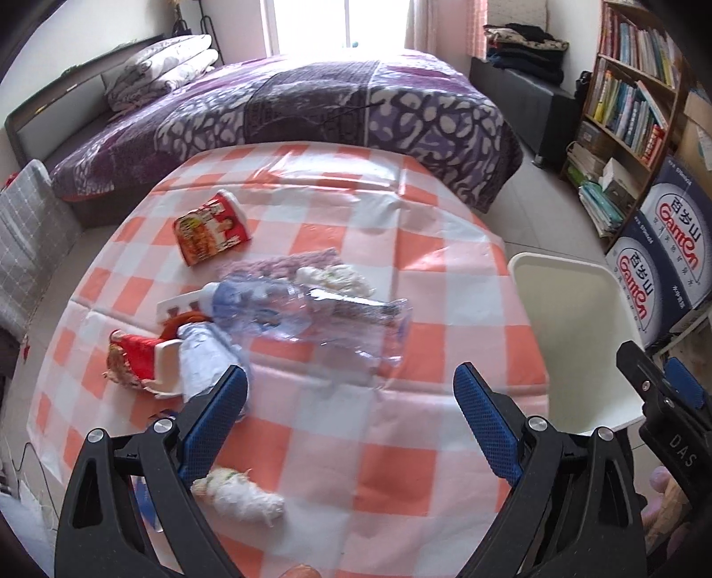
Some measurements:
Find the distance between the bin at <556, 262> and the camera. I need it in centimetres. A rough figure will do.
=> I'd say 27 centimetres.
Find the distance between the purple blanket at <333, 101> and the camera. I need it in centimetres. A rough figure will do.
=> I'd say 43 centimetres.
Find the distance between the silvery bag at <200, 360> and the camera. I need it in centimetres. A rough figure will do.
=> I'd say 18 centimetres.
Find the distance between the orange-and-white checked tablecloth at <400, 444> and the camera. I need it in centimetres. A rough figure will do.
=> I'd say 18 centimetres.
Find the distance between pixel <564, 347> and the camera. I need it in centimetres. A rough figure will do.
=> I'd say 37 centimetres.
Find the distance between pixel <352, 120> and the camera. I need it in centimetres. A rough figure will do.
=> I'd say 44 centimetres.
